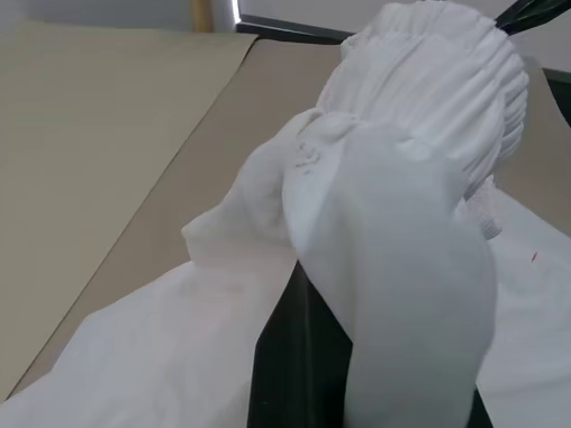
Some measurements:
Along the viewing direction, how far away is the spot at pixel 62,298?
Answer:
about 30.4 centimeters
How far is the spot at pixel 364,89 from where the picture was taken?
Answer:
about 10.0 centimeters
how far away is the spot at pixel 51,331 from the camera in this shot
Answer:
about 28.4 centimeters
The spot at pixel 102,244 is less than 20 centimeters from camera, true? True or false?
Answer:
false
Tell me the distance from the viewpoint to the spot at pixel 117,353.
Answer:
about 22.7 centimeters
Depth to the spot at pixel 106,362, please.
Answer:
about 22.3 centimeters
